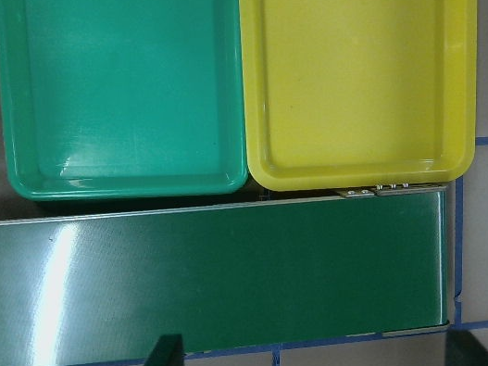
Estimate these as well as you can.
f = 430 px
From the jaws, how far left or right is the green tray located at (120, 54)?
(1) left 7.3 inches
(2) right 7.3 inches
(1)
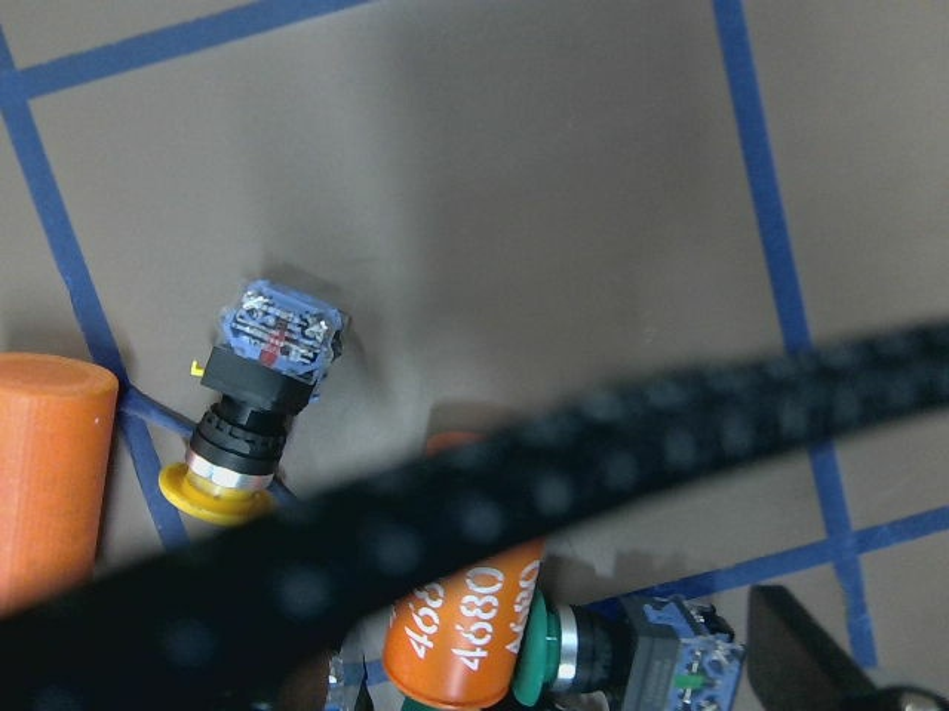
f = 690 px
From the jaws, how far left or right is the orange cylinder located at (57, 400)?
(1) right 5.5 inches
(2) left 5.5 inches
(2)
